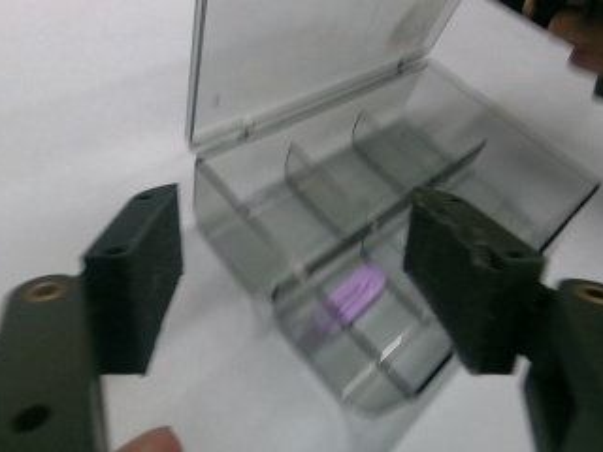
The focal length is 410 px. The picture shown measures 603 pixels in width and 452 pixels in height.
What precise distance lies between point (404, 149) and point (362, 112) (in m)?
0.040

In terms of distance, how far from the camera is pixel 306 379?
174mm

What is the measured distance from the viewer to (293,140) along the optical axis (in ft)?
0.720

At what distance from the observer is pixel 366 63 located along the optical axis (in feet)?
0.756

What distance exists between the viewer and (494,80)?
372 millimetres

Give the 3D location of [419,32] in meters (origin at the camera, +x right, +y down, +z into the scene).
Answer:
(0.069, -0.114, 0.246)

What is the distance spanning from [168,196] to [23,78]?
213mm

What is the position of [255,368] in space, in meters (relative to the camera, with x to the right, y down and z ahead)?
(-0.020, 0.060, 0.170)

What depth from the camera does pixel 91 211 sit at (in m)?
0.192

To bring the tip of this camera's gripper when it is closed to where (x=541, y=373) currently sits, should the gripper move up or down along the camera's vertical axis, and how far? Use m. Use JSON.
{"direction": "down", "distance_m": 0.031}

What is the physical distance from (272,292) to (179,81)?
6.65 inches

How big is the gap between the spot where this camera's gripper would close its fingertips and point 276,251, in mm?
48

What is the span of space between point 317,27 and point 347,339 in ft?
0.436

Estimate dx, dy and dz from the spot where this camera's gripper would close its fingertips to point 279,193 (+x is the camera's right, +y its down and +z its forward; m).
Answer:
(-0.009, -0.014, 0.122)

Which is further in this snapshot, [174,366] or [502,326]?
[174,366]

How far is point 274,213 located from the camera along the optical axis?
0.720 feet

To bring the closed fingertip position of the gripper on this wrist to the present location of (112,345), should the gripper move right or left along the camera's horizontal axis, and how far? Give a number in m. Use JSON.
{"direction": "left", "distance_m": 0.031}

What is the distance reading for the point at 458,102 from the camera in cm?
26.9

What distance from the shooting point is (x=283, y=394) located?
0.167 metres

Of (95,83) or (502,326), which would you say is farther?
(95,83)

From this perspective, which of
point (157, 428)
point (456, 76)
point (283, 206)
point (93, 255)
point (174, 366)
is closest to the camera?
point (93, 255)

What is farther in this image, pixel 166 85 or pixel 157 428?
pixel 166 85

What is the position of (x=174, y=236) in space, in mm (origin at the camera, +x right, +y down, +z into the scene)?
(-30, 2, 94)

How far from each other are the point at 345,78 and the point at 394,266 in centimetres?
10.6

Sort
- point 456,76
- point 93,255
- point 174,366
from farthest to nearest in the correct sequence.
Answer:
point 456,76 > point 174,366 > point 93,255

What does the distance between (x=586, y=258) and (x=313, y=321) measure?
0.670 ft

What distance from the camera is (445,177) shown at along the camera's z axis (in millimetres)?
254
